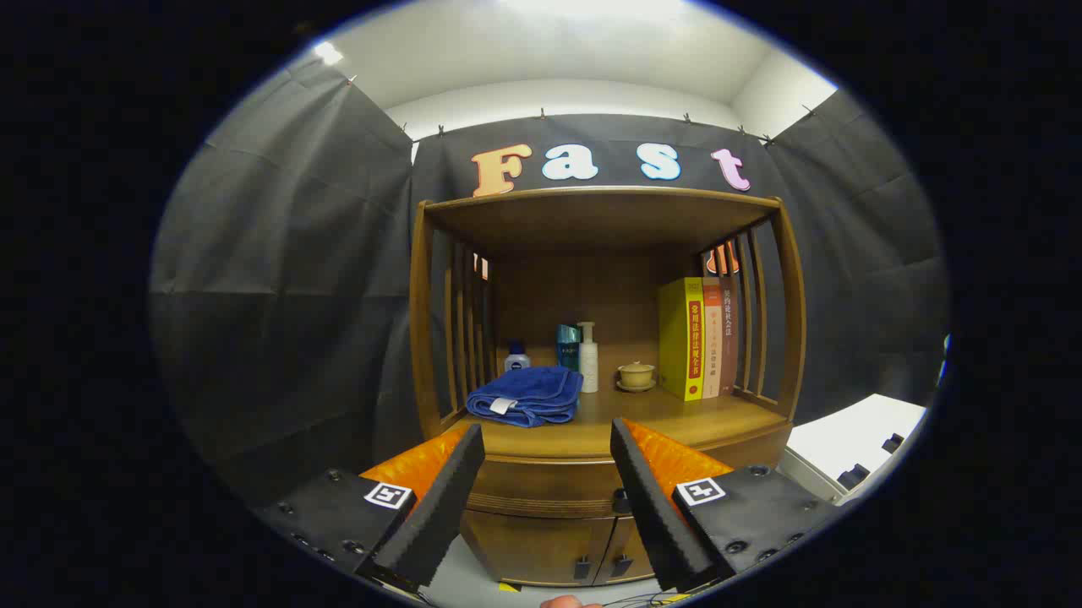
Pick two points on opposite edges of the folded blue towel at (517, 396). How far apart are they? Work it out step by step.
True size ~ 19.2 cm
Edges: (467, 398), (579, 395)
Size in pixels = sqrt((579 - 467)**2 + (398 - 395)**2) = 112 px
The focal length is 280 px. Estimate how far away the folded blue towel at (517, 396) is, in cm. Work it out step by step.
Depth = focal length * true size / size in pixels = 280 * 19.2 / 112 = 48.0 cm
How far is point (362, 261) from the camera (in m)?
0.738
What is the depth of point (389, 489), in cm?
6.1
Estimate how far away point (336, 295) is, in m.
0.624
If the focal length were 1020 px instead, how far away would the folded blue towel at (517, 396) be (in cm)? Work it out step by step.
Depth = focal length * true size / size in pixels = 1020 * 19.2 / 112 = 174.9 cm
